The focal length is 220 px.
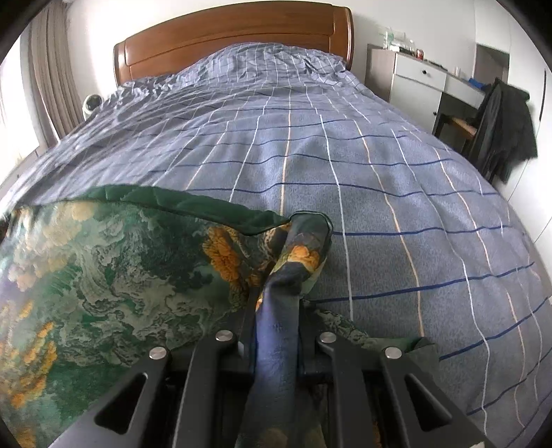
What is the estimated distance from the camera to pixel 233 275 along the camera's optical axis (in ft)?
0.363

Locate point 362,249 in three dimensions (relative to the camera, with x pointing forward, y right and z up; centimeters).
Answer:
(14.1, 6.0, -1.7)

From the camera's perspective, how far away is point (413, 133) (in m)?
0.302

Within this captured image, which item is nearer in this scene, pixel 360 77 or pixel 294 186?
pixel 294 186

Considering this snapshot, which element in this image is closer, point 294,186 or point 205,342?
point 205,342

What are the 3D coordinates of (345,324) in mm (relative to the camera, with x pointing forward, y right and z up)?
(96, 35, -49)

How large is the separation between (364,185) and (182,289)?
0.172 m

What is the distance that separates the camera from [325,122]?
311 millimetres

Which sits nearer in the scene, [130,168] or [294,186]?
[294,186]

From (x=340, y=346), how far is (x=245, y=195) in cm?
15.2

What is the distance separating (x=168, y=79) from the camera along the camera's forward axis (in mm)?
984

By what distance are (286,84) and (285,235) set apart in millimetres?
733

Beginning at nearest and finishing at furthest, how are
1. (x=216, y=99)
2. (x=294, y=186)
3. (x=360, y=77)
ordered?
(x=294, y=186), (x=216, y=99), (x=360, y=77)

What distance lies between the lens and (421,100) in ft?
3.288

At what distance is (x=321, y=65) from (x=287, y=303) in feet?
3.669

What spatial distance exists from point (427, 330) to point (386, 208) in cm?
10.4

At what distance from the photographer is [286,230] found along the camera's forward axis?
4.91 inches

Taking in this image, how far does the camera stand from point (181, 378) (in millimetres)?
57

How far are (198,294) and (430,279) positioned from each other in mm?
144

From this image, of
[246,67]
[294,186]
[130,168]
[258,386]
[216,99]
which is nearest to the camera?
[258,386]

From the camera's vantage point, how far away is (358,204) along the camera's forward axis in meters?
0.171

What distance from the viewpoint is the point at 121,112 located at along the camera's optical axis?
64.4cm

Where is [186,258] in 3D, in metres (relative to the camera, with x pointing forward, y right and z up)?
(0.106, -0.047, -0.017)
